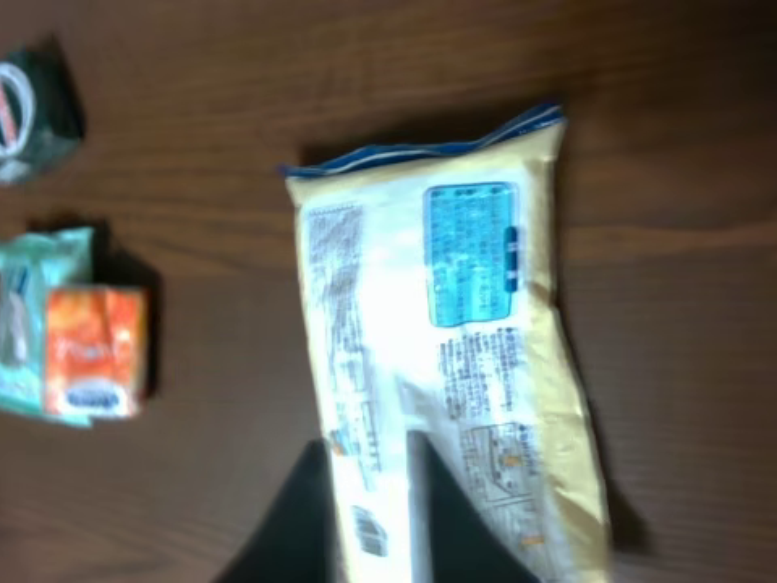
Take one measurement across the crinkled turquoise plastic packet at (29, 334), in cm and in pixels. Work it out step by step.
Actual span ≈ 11.3 cm
Opposite edges: (29, 414), (31, 233)
Apparent span = √((31 - 29)² + (414 - 233)²) = 181 px
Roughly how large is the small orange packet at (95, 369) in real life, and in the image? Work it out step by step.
Actual span ≈ 7.5 cm
Opposite edges: (94, 417), (97, 287)
Apparent span = √((97 - 94)² + (417 - 287)²) = 130 px
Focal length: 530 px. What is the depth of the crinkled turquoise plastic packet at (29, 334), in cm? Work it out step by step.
Distance = focal length · actual span / apparent span = 530 · 11.3 / 181 = 33.1 cm
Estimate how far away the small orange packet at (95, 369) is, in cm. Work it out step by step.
Distance = focal length · actual span / apparent span = 530 · 7.5 / 130 = 30.6 cm
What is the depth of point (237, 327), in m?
0.300
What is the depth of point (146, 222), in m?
0.316
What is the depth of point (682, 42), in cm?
21.3
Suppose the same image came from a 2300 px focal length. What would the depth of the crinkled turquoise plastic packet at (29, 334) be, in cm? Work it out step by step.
Distance = focal length · actual span / apparent span = 2300 · 11.3 / 181 = 143.6 cm
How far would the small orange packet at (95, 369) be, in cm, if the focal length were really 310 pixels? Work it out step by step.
Distance = focal length · actual span / apparent span = 310 · 7.5 / 130 = 17.9 cm
